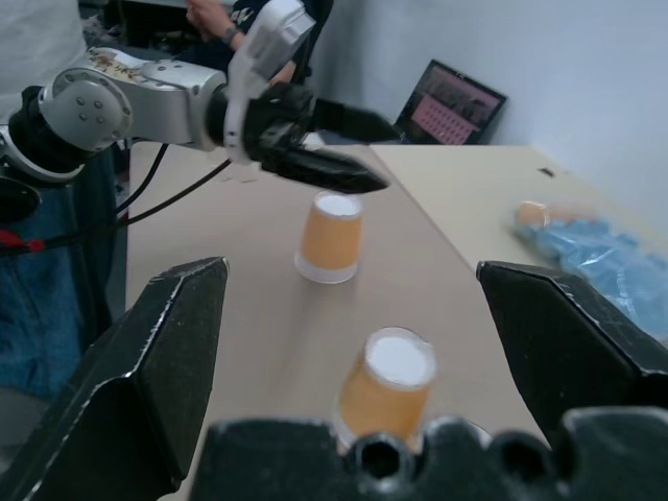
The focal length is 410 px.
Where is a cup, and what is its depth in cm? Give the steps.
Location: (326, 260)
Opposite edges: (303, 235), (359, 241)
Size in pixels = sqrt((359 - 303)^2 + (241 - 235)^2) = 56 px
Actual size: about 6.1 cm
Distance = focal length * actual size / size in pixels = 410 * 6.1 / 56 = 44.7 cm
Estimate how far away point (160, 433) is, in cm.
6.1
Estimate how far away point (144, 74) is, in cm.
29.7
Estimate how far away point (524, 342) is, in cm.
8.2
